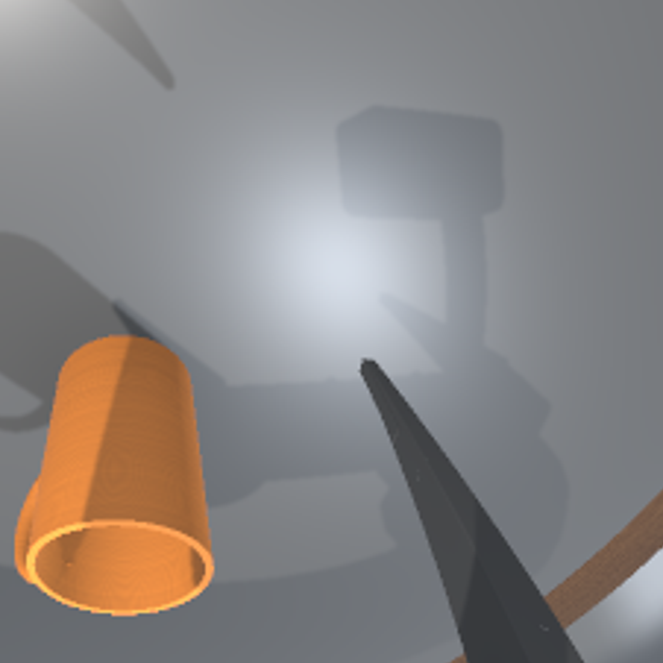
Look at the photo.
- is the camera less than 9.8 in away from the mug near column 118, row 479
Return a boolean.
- true
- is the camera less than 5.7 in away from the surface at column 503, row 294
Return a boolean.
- false
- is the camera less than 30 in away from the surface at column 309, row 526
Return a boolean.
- true
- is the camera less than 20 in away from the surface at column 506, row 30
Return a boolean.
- true
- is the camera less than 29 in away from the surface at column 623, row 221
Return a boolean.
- true
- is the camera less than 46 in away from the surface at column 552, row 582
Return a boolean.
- true
